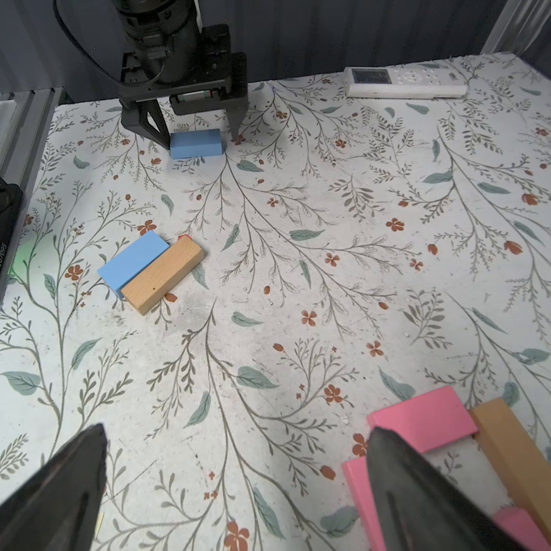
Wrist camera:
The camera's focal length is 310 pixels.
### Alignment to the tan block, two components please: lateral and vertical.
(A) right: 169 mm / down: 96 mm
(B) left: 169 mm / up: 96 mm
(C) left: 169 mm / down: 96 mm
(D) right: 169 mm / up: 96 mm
A

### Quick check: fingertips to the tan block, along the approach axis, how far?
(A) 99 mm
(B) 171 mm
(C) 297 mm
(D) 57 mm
D

